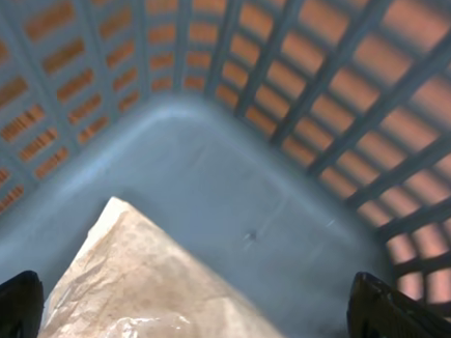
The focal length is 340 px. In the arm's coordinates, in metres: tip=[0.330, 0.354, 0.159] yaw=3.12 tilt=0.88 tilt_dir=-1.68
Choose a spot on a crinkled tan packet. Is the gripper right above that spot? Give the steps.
Crinkled tan packet: pixel (159, 285)
Spot straight below the gripper: (166, 307)
Offset right in the image ≈ -0.005 m
Offset up in the image ≈ 0.014 m
Image right, in the arm's axes = (cos(yaw), sin(yaw)) = (cos(3.12), sin(3.12)) = (-1.000, 0.022)
Image up, in the arm's axes = (-sin(yaw), cos(yaw)) = (-0.022, -1.000)
Move = offset right × image right + offset up × image up = -0.005 × (-1.000, 0.022) + 0.014 × (-0.022, -1.000) = (0.005, -0.014) m
Goal = tip + move = (0.330, 0.354) + (0.005, -0.014) = (0.335, 0.340) m
Distance to move = √(0.005² + (-0.014)²) = 0.015 m
Lined up (within 0.02 m)? 0.015 < 0.02, so yes
